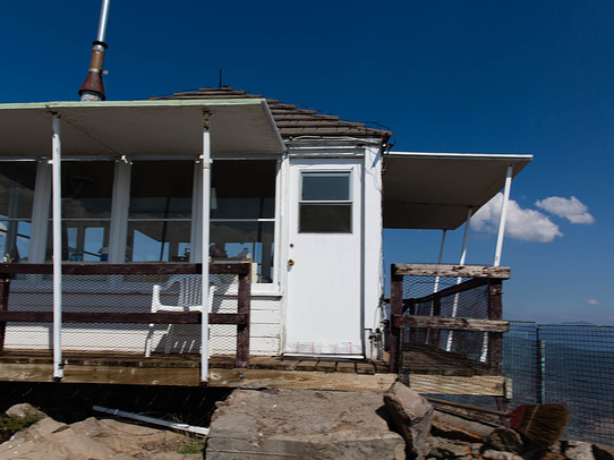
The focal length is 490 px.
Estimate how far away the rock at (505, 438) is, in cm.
370.1
